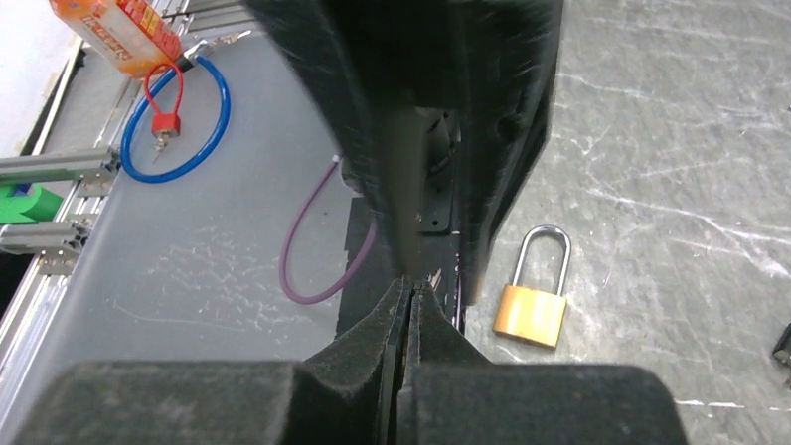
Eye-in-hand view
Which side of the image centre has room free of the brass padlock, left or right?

left

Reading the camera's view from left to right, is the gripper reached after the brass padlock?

no

